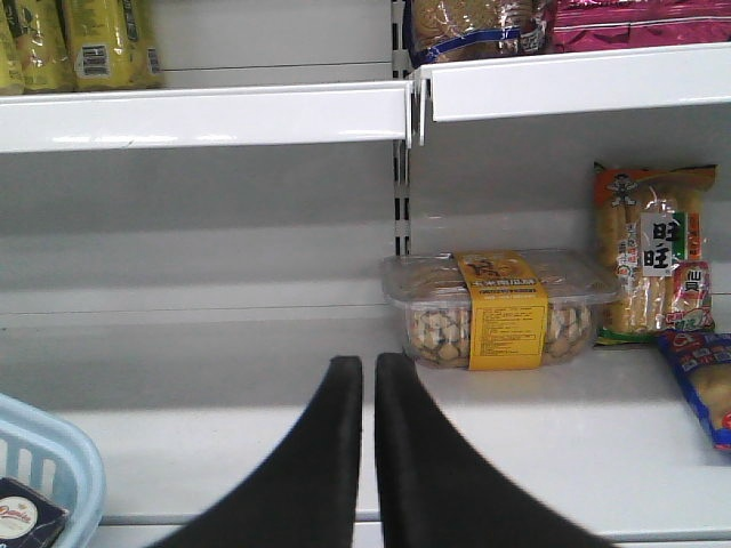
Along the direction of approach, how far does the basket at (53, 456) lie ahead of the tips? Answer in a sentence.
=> Counting only the direction the gripper points, the basket at (53, 456) is ahead of the jaw tips by 19.5 cm.
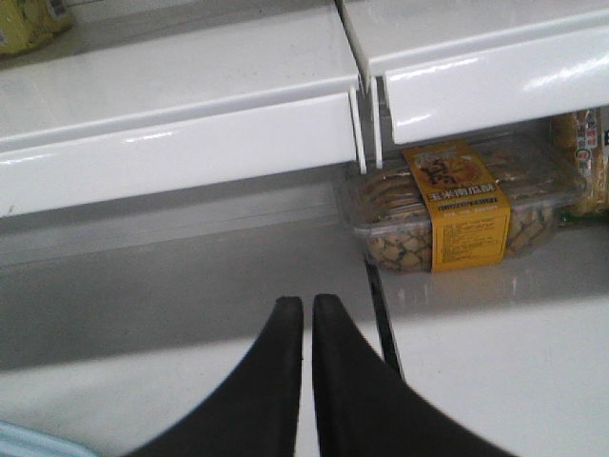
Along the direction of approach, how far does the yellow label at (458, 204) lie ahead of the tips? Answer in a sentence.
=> Counting only the direction the gripper points, the yellow label at (458, 204) is ahead of the jaw tips by 32.8 cm.
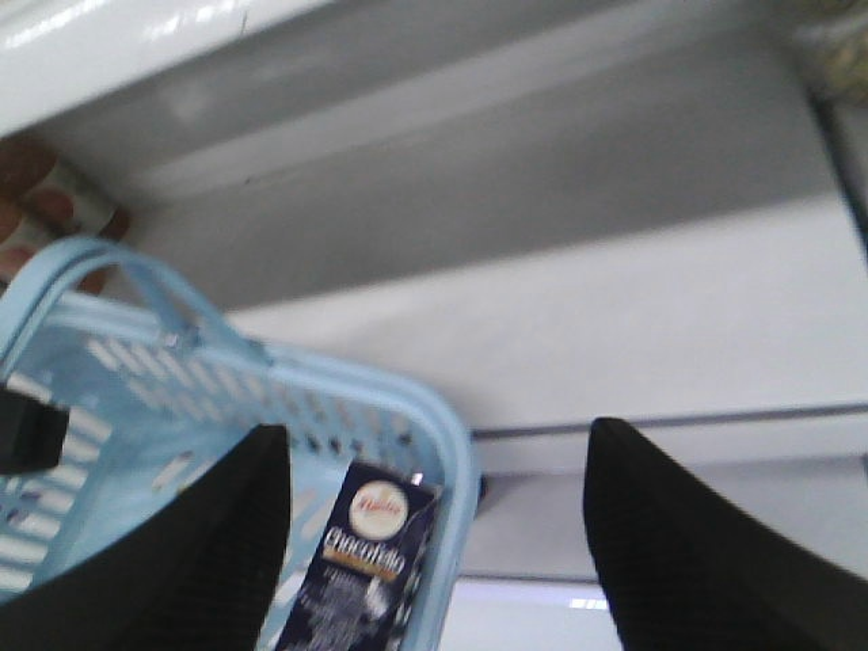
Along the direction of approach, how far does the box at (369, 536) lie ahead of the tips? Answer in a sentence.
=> Counting only the direction the gripper points, the box at (369, 536) is ahead of the jaw tips by 11.9 cm.
